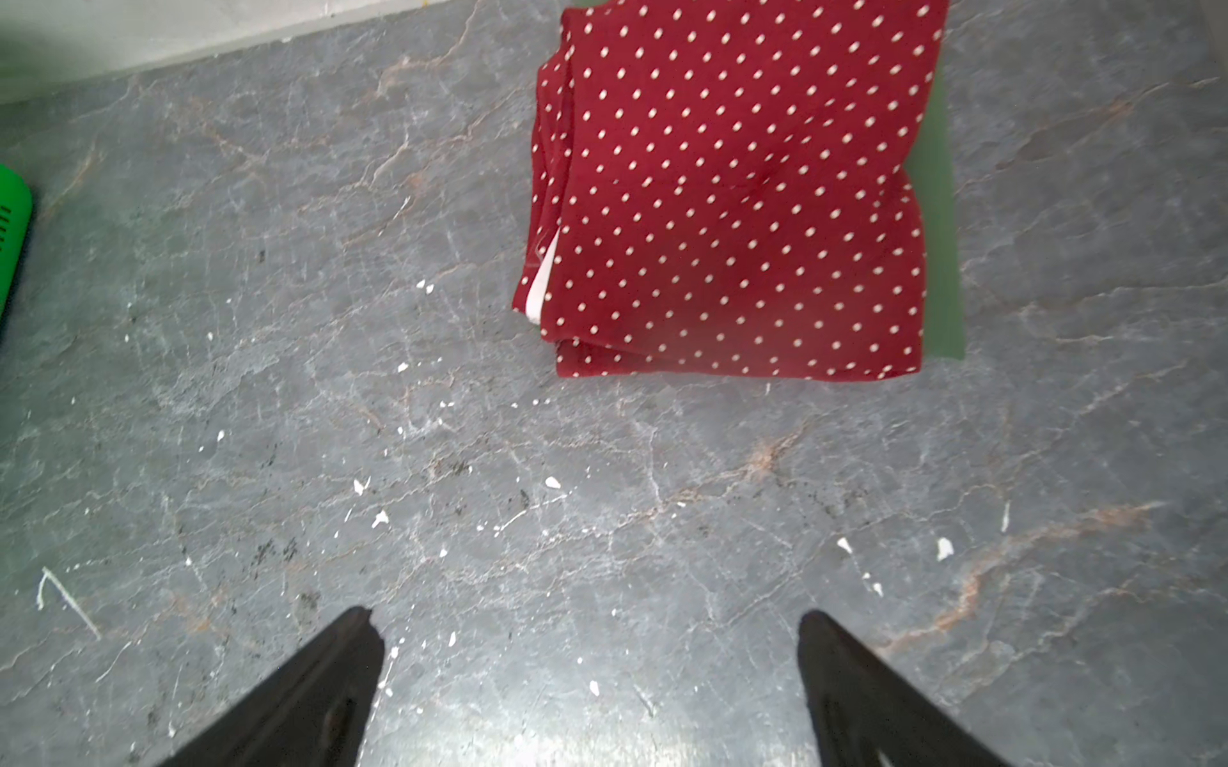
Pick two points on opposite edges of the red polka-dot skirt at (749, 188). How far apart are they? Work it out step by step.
Physical size ~ 19.5 cm
Edge pixels: (531, 185), (912, 191)
Size in pixels = sqrt((912 - 531)**2 + (191 - 185)**2) = 381 px
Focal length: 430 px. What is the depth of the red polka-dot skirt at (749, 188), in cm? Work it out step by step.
Depth = focal length * physical size / size in pixels = 430 * 19.5 / 381 = 22.0 cm
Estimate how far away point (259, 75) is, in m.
0.335
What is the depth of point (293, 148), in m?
0.319
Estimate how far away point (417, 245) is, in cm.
29.1
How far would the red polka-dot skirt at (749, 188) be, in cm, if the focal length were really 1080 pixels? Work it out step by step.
Depth = focal length * physical size / size in pixels = 1080 * 19.5 / 381 = 55.3 cm
